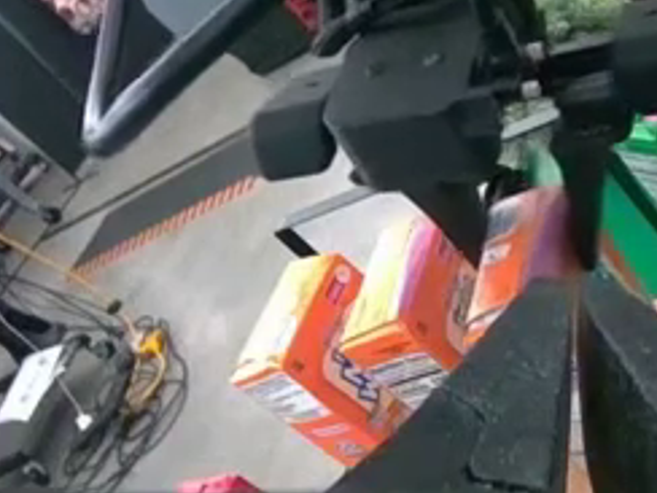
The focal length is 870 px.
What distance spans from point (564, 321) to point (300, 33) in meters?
4.058

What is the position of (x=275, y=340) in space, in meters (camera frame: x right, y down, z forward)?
(-0.023, 0.045, 0.439)

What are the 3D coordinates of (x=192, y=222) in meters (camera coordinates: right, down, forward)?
(-0.549, -0.110, 3.834)

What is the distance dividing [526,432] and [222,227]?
3547mm

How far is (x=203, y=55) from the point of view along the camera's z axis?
0.208 m

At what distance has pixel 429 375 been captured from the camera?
0.391 m

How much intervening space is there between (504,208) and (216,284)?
9.577ft

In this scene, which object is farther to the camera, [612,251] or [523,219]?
[612,251]

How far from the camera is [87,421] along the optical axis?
317.1cm

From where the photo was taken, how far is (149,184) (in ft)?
15.139

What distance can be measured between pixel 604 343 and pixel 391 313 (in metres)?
0.294

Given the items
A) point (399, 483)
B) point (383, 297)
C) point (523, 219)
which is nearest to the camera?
point (399, 483)

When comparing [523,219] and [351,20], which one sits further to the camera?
[523,219]

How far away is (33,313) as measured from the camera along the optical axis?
3.938 m

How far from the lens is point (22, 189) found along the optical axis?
5665 mm

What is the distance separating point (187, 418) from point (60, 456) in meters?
0.676

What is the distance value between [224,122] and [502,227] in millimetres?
4159

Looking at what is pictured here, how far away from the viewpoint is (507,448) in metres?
0.064

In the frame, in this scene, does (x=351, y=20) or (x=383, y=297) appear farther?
(x=383, y=297)

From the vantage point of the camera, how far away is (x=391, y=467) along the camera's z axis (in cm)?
6.4

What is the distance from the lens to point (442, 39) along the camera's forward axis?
0.882 feet

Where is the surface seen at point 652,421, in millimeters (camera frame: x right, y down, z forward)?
(26, 14, 68)

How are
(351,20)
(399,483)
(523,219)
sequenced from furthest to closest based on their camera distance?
(523,219) > (351,20) > (399,483)
